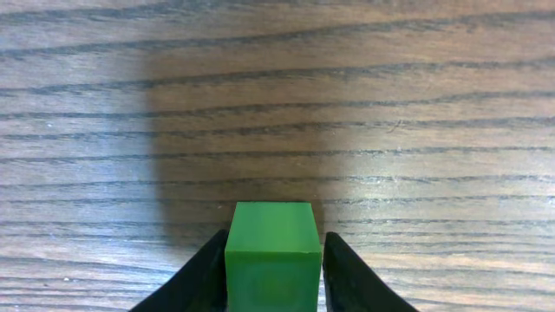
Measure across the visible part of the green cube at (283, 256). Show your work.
Physical size ≈ 2.5 cm
Edge pixels: (225, 256), (321, 256)
Size in the image = 321 - 225 = 96 px
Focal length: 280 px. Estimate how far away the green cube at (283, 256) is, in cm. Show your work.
Distance = focal length × physical size / size in the image = 280 × 2.5 / 96 = 7.3 cm
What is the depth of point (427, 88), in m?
0.086
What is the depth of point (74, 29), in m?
0.080
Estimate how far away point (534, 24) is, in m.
0.080
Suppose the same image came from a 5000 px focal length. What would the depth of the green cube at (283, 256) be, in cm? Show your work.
Distance = focal length × physical size / size in the image = 5000 × 2.5 / 96 = 130.2 cm
